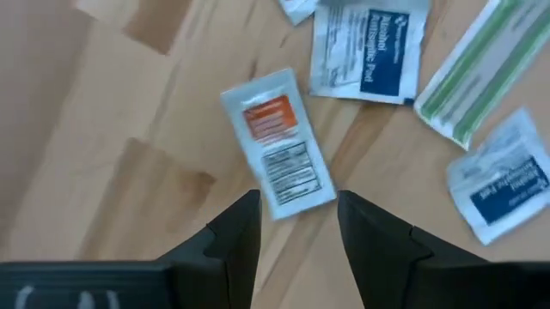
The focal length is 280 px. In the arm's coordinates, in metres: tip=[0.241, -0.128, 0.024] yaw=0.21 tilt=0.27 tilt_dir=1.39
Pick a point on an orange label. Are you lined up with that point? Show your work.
Orange label: pixel (271, 118)
Spot straight below the gripper: (290, 189)
Gap right in the picture ~ -0.010 m
Gap up in the picture ~ 0.035 m
Picture right, in the arm's axes = (cos(yaw), sin(yaw)) = (cos(0.21), sin(0.21)) = (0.978, 0.208)
Picture up, in the arm's axes = (-sin(yaw), cos(yaw)) = (-0.208, 0.978)
Move = gap right * picture right + gap up * picture up = -0.010 * (0.978, 0.208) + 0.035 * (-0.208, 0.978) = (-0.017, 0.032) m
Goal = tip + move = (0.241, -0.128) + (-0.017, 0.032) = (0.224, -0.096) m
Distance to move = sqrt((-0.017)**2 + 0.032**2) = 0.036 m
Lined up (within 0.02 m)? 0.036 >= 0.02, so no
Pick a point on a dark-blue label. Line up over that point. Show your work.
Dark-blue label: pixel (370, 50)
Spot straight below the gripper: (290, 189)
Gap right in the picture ~ 0.037 m
Gap up in the picture ~ 0.067 m
Picture right, in the arm's axes = (cos(yaw), sin(yaw)) = (cos(0.21), sin(0.21)) = (0.978, 0.208)
Picture up, in the arm's axes = (-sin(yaw), cos(yaw)) = (-0.208, 0.978)
Move = gap right * picture right + gap up * picture up = 0.037 * (0.978, 0.208) + 0.067 * (-0.208, 0.978) = (0.022, 0.073) m
Goal = tip + move = (0.241, -0.128) + (0.022, 0.073) = (0.263, -0.055) m
Distance to move = sqrt(0.022**2 + 0.073**2) = 0.076 m
Already lined up (within 0.02 m)? 0.076 >= 0.02, so no
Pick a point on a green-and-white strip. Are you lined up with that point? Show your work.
Green-and-white strip: pixel (477, 73)
Spot straight below the gripper: (290, 189)
Gap right in the picture ~ 0.092 m
Gap up in the picture ~ 0.057 m
Picture right, in the arm's axes = (cos(yaw), sin(yaw)) = (cos(0.21), sin(0.21)) = (0.978, 0.208)
Picture up, in the arm's axes = (-sin(yaw), cos(yaw)) = (-0.208, 0.978)
Move = gap right * picture right + gap up * picture up = 0.092 * (0.978, 0.208) + 0.057 * (-0.208, 0.978) = (0.078, 0.075) m
Goal = tip + move = (0.241, -0.128) + (0.078, 0.075) = (0.319, -0.053) m
Distance to move = sqrt(0.078**2 + 0.075**2) = 0.108 m
Lined up (within 0.02 m)? 0.108 >= 0.02, so no
